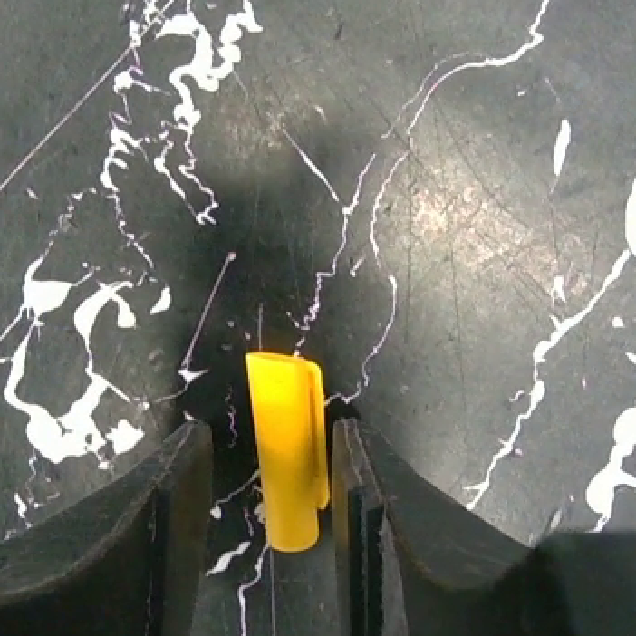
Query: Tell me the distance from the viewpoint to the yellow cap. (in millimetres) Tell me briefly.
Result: 143 mm, roughly.
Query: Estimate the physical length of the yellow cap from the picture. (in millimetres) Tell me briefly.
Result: Probably 43 mm.
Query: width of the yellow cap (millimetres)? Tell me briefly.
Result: The yellow cap: about 14 mm.
